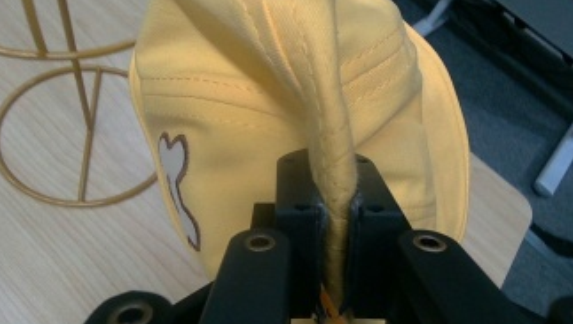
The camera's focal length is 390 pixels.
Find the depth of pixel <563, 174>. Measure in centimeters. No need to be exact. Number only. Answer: 137
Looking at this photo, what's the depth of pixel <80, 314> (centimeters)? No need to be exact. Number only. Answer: 29
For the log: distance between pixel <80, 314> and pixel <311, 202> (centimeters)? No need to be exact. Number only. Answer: 28
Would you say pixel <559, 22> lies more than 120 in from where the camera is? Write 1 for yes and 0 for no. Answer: 0
